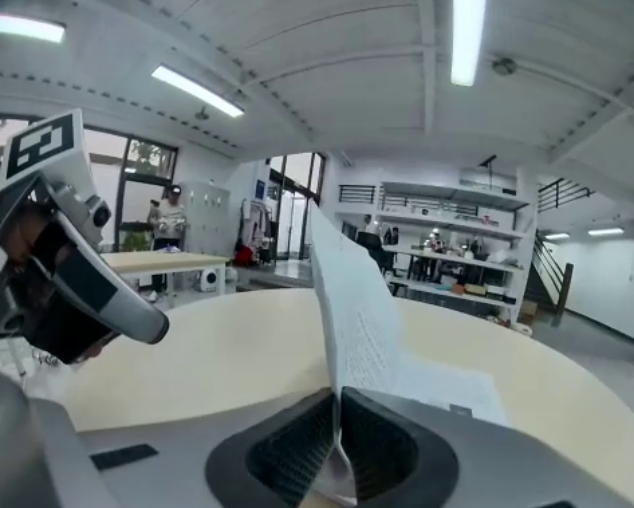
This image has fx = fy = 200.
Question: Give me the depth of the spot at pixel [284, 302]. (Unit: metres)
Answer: 0.583 m

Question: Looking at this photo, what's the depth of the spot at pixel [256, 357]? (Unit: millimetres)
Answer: 286 mm

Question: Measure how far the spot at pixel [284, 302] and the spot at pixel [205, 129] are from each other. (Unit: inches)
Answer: 162.6 in

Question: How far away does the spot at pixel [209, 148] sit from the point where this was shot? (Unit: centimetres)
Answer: 370.7 cm

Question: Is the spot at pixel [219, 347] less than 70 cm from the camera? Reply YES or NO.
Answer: YES

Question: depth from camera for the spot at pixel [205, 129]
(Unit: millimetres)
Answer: 3300 mm

